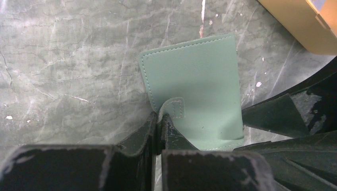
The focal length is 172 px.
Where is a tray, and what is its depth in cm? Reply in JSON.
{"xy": [302, 23], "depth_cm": 16.0}
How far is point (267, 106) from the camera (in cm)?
16.3
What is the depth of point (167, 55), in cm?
13.4
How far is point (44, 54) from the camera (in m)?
0.12
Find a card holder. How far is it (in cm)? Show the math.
Location: (195, 83)
Edges: (149, 101), (239, 89)
Apparent span = √((239 - 149)² + (101 - 89)²) = 91 px
Physical span ≈ 7.8 cm
Distance from the camera = focal length × physical span / apparent span = 172 × 7.8 / 91 = 14.7 cm
